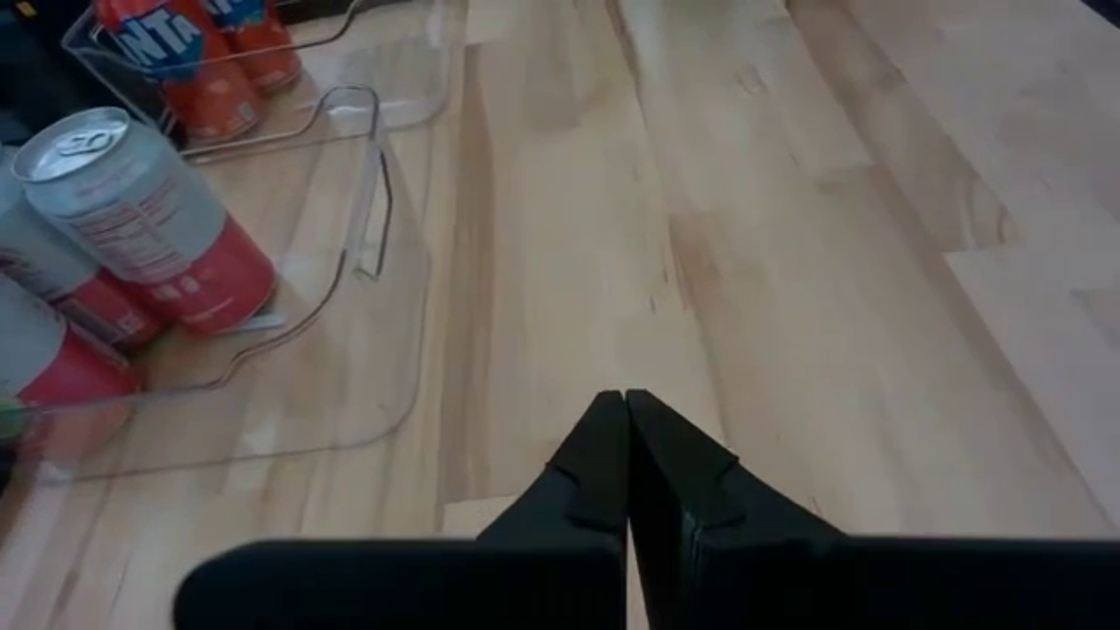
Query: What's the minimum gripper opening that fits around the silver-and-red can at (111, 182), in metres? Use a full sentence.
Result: Measured across, the silver-and-red can at (111, 182) comes to 0.067 metres.
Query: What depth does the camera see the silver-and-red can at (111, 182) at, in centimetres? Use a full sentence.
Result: The silver-and-red can at (111, 182) is at a depth of 26.7 centimetres.
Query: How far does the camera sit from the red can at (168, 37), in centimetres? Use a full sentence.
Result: The red can at (168, 37) appears at a camera distance of 40.8 centimetres.
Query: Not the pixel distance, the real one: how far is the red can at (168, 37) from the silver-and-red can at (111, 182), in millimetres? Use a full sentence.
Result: The distance separating the red can at (168, 37) and the silver-and-red can at (111, 182) is roughly 212 millimetres.
